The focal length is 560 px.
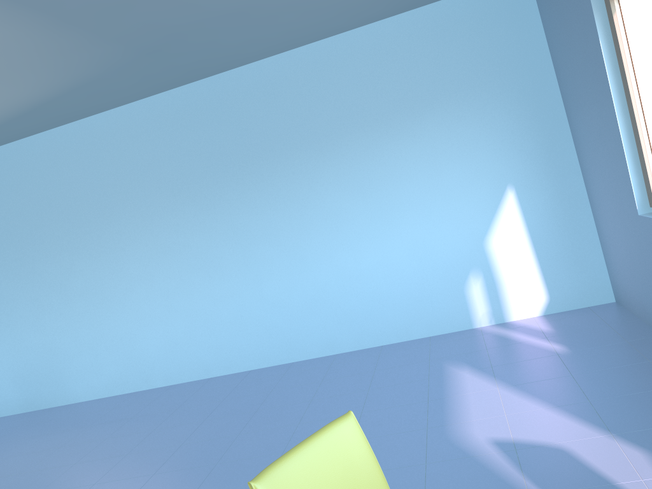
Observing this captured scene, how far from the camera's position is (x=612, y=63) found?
10.0 ft

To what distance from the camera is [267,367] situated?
479 cm

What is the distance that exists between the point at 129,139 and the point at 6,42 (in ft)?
6.22

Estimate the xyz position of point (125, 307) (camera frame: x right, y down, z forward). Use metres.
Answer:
(-1.79, 0.56, 5.06)

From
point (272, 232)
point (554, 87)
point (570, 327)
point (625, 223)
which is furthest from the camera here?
point (272, 232)

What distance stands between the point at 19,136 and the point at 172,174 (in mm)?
1509

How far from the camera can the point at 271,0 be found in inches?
136

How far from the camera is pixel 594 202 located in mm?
3974

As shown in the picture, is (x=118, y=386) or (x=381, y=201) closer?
(x=381, y=201)

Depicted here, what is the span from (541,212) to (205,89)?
9.48 ft

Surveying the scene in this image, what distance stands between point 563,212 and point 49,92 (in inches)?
151

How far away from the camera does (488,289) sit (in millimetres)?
4270

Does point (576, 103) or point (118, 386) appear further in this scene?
point (118, 386)

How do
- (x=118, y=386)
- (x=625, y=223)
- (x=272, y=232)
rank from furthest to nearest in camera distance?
1. (x=118, y=386)
2. (x=272, y=232)
3. (x=625, y=223)

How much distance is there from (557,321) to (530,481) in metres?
2.05

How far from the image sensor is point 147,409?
4.50 meters

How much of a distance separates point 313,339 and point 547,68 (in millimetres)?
2764

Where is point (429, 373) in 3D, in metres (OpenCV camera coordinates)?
(0.66, 0.82, 3.61)

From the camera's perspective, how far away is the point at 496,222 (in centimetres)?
425

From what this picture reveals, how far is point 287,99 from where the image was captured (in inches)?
182

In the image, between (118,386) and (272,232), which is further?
(118,386)

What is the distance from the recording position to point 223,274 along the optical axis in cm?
479

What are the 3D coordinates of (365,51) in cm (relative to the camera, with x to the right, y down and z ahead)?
(31, -153, 448)
